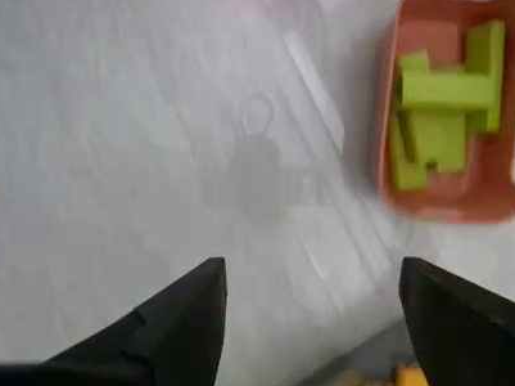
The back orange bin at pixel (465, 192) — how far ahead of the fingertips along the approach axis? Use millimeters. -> 217 mm more.
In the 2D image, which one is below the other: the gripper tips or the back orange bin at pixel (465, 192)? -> The gripper tips appear below the back orange bin at pixel (465, 192) in the 2D image.
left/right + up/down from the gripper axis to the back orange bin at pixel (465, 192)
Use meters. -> Shift 0.142 m right and 0.047 m down.
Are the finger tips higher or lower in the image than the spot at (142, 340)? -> In the image, the finger tips appear higher than the spot at (142, 340).
